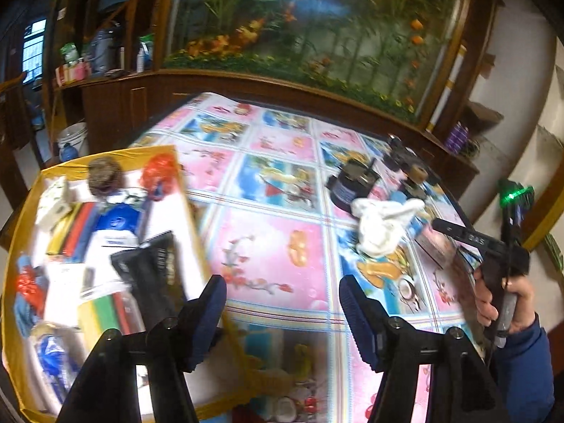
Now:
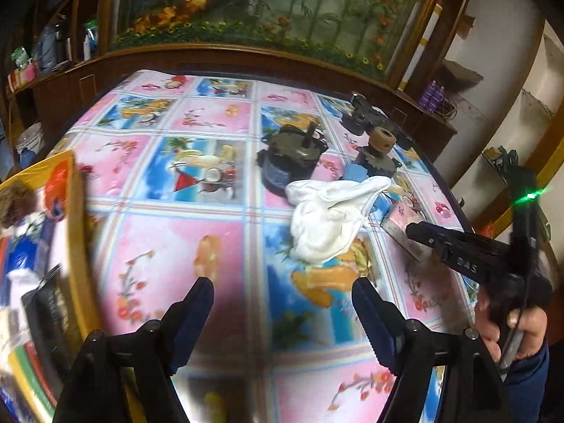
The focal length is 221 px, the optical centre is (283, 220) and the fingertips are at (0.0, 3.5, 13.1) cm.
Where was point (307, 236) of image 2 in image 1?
[370, 235]
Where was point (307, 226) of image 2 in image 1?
[370, 229]
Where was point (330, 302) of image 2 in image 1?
[382, 285]
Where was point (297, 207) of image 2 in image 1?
[363, 215]
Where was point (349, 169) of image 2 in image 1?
[394, 195]
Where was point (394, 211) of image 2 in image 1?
[424, 229]
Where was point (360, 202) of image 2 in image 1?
[402, 219]
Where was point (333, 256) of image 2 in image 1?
[384, 254]
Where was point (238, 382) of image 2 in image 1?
[322, 335]
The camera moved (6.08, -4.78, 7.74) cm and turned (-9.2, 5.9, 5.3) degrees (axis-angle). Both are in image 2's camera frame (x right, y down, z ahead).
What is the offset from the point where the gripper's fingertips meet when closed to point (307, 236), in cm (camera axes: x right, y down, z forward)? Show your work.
In image 1: (370, 235)
Lens distortion: small
Corrected for the turn = (370, 235) rotated by (9.2, -5.9, -5.3) degrees = (344, 193)
Shift in y = 193 − 236 = -43 px
Pixels from centre = 193 − 220 = -27 px
Depth = (focal length × move down − pixels from centre × move ahead) / shift = (221 × (-4.78) − (-27) × 7.74) / (-43) = (-1056.38 − (-208.98)) / (-43) = -847.4 / (-43) = 19.7 cm
Right of the camera = (x − centre x) × depth / focal length = (307 − 283) × 19.7 / 221 = 2.1 cm
Down from the camera = (y − centre y) × depth / focal length = (236 − 220) × 19.7 / 221 = 1.4 cm
From the fingertips = (right, down, depth) − fingertips = (2.1, 1.4, 19.7) − (0.0, 3.5, 13.1) = (2.1, -2.1, 6.6) cm
Between the fingers? no
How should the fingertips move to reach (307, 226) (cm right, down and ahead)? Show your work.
In image 1: (370, 229)
Lens distortion: small
Corrected for the turn = (370, 229) rotated by (9.2, -5.9, -5.3) degrees = (344, 187)
Shift in y = 187 − 226 = -39 px
Pixels from centre = 187 − 220 = -33 px
Depth = (focal length × move down − pixels from centre × move ahead) / shift = (221 × (-4.78) − (-33) × 7.74) / (-39) = (-1056.38 − (-255.42)) / (-39) = -800.96 / (-39) = 20.5 cm
Right of the camera = (x − centre x) × depth / focal length = (307 − 283) × 20.5 / 221 = 2.2 cm
Down from the camera = (y − centre y) × depth / focal length = (226 − 220) × 20.5 / 221 = 0.6 cm
From the fingertips = (right, down, depth) − fingertips = (2.2, 0.6, 20.5) − (0.0, 3.5, 13.1) = (2.2, -2.9, 7.4) cm
Between the fingers? no
